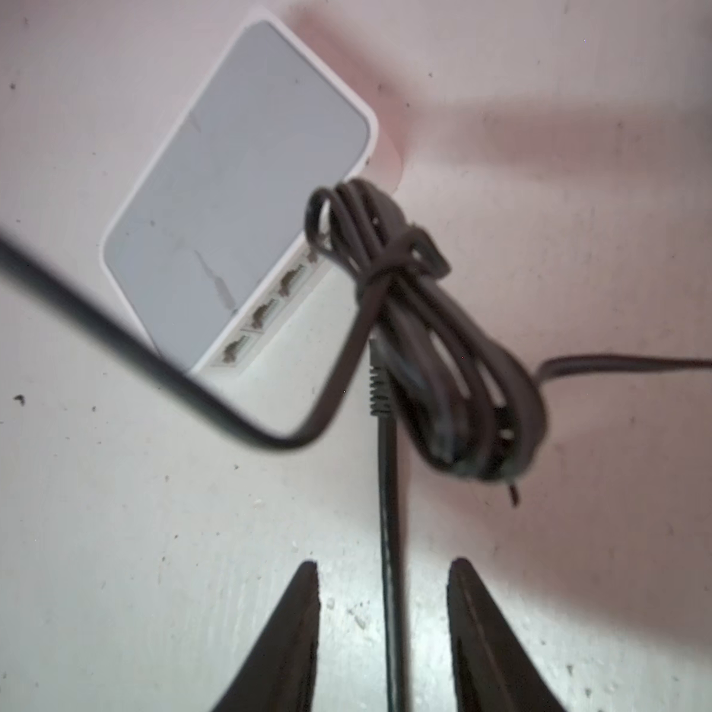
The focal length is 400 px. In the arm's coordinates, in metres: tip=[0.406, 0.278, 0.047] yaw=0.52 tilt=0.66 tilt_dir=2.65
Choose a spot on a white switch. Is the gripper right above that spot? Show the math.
White switch: at (237, 184)
Going straight down, the gripper lands at: (413, 535)
Error right in the image ≈ -0.051 m
Error up in the image ≈ 0.105 m
Image right, in the arm's axes = (cos(yaw), sin(yaw)) = (cos(0.52), sin(0.52)) = (0.868, 0.497)
Image up, in the arm's axes = (-sin(yaw), cos(yaw)) = (-0.497, 0.868)
Move = error right × image right + error up × image up = -0.051 × (0.868, 0.497) + 0.105 × (-0.497, 0.868) = (-0.096, 0.066) m
Goal = tip + move = (0.406, 0.278) + (-0.096, 0.066) = (0.310, 0.344) m
Distance to move = √((-0.096)² + 0.066²) = 0.116 m
Lined up (within 0.02 m)? 0.116 ≥ 0.02, so no
